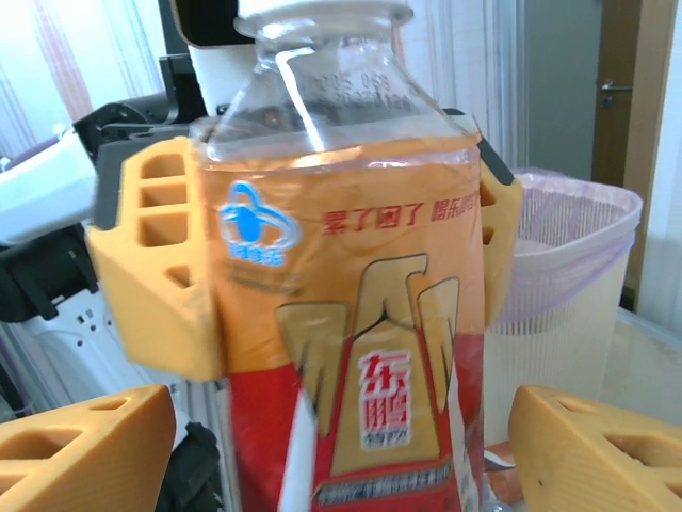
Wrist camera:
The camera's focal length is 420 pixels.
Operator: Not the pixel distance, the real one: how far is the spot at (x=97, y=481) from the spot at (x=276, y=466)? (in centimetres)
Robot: 2.9 centimetres or so.
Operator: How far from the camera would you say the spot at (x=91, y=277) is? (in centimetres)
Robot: Somewhere near 41.4 centimetres.
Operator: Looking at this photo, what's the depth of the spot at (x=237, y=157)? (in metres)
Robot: Estimated at 0.064 metres.
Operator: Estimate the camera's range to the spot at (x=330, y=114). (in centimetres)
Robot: Close to 6.6 centimetres.
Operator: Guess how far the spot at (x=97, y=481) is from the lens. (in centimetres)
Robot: I'd say 6.7 centimetres.
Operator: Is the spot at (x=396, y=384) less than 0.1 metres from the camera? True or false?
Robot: True
